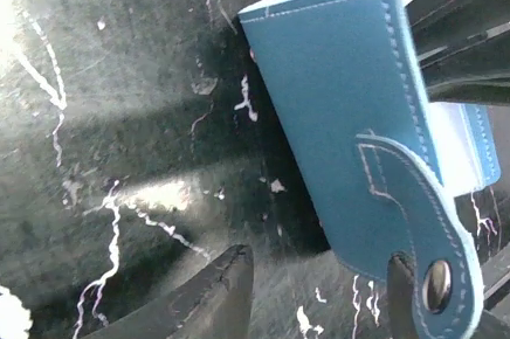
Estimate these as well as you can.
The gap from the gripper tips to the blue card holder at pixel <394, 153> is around 38 mm.
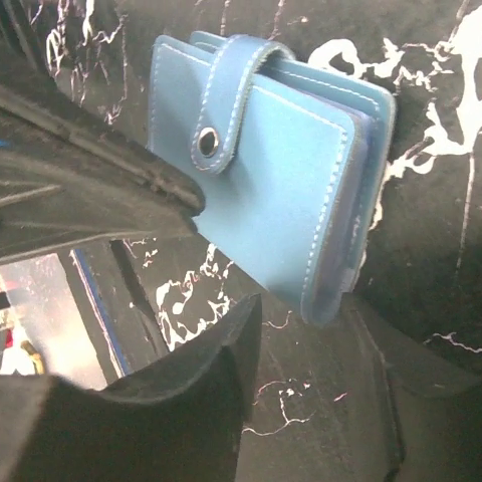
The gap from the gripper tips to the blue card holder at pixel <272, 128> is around 58 mm.
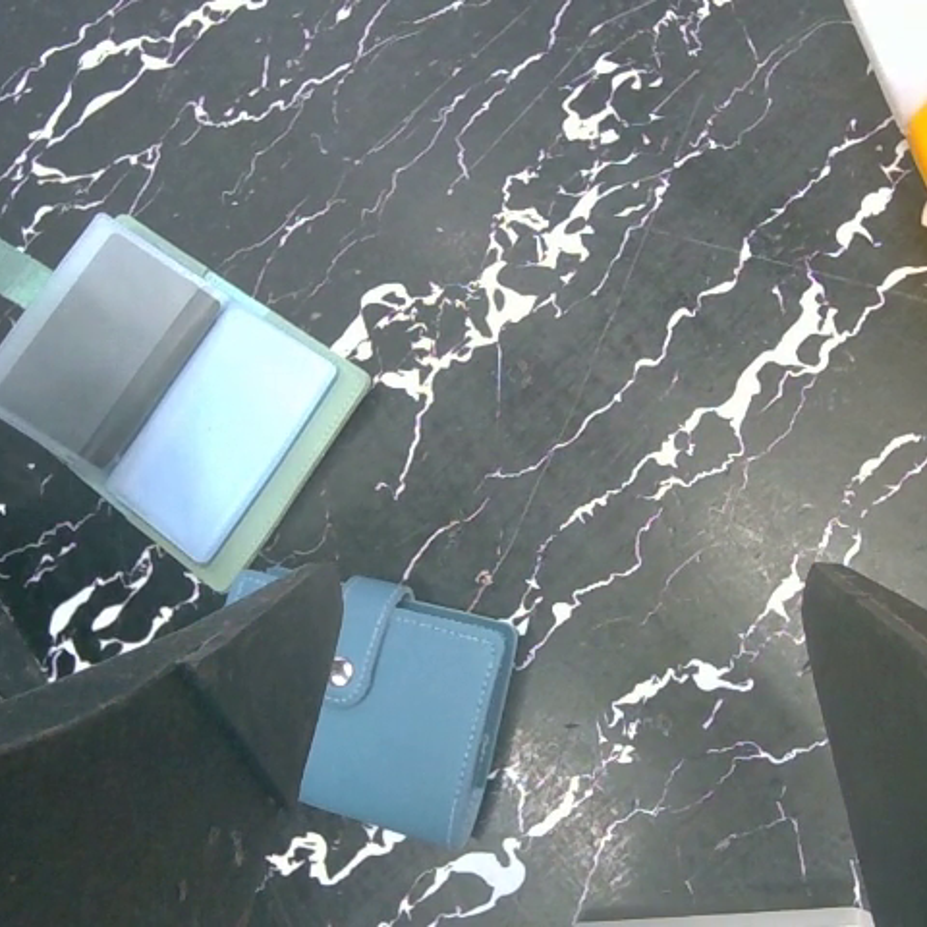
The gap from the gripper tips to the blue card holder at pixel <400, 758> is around 164 mm.
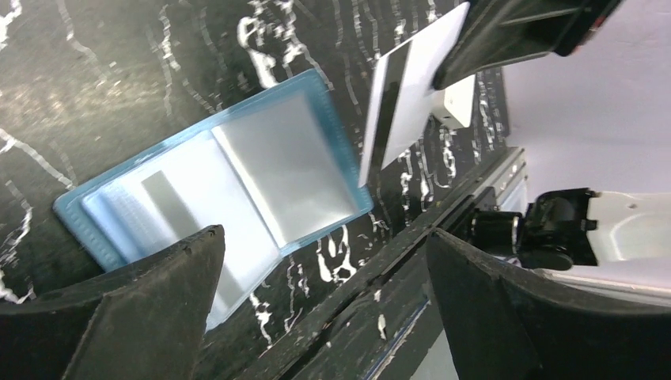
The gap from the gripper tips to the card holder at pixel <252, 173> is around 80 mm.
